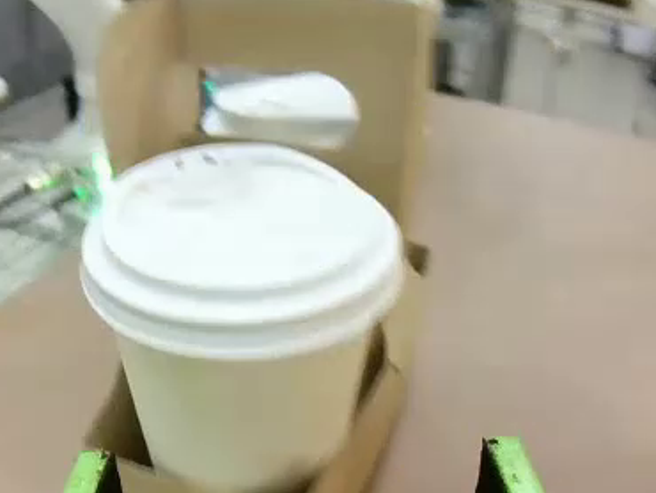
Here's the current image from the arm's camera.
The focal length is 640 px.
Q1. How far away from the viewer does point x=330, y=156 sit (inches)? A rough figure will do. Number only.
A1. 8

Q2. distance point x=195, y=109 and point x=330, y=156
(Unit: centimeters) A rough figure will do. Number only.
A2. 6

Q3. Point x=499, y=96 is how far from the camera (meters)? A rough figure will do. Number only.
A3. 2.40

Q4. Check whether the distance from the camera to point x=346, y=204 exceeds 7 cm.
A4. Yes.

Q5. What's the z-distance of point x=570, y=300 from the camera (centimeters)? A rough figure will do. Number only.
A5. 45

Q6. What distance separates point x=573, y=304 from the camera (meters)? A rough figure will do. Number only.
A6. 0.44

